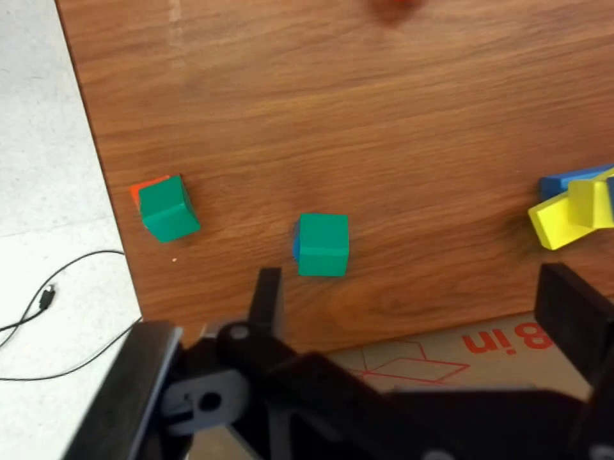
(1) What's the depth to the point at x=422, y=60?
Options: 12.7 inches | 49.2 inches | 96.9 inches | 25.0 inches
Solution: 12.7 inches
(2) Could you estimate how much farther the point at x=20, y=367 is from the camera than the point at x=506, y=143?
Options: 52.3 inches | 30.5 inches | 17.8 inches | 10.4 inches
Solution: 30.5 inches
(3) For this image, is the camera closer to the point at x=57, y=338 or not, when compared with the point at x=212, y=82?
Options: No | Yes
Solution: No
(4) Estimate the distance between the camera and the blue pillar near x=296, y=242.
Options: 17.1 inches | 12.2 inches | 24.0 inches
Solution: 12.2 inches
